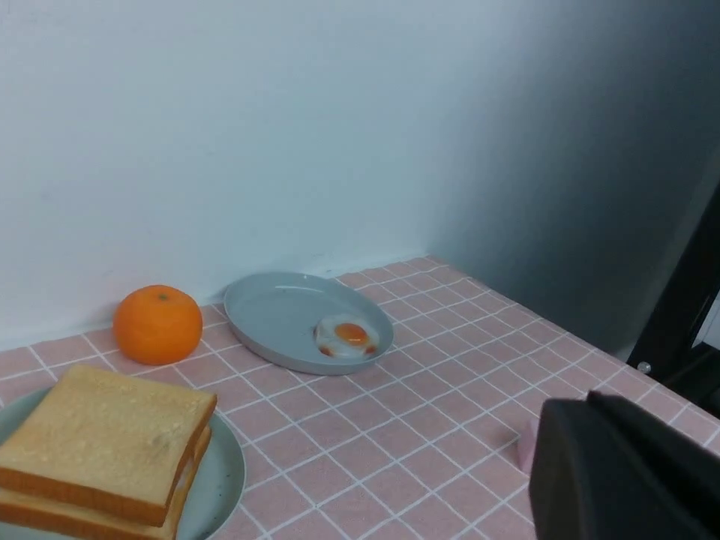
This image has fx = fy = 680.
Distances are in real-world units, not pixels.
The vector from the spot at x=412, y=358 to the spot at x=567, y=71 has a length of 58.4 cm.
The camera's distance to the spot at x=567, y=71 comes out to 107.0 cm.
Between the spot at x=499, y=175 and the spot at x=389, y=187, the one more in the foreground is the spot at x=389, y=187.
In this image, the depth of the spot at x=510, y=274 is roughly 127.1 cm.
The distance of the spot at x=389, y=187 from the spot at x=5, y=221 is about 47.9 cm.
